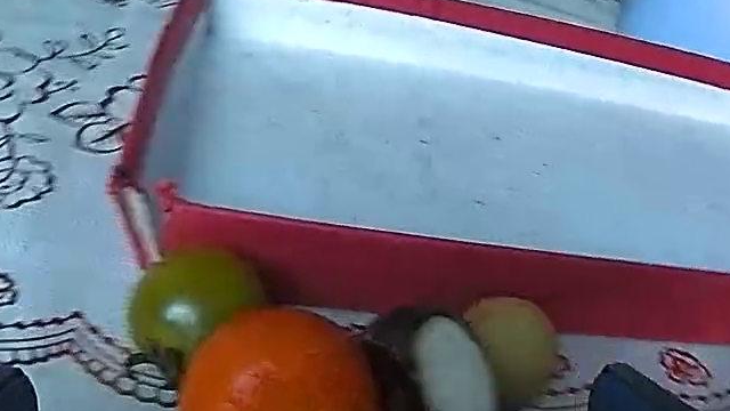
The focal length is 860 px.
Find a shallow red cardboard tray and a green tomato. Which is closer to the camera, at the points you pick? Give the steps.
Shallow red cardboard tray: pixel (553, 284), depth: about 23.7 cm
Green tomato: pixel (196, 298), depth: about 19.9 cm
Comparison: 19.9 < 23.7
Closer: green tomato
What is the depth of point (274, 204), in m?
0.285
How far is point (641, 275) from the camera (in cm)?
23.6
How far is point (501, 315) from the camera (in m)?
0.222
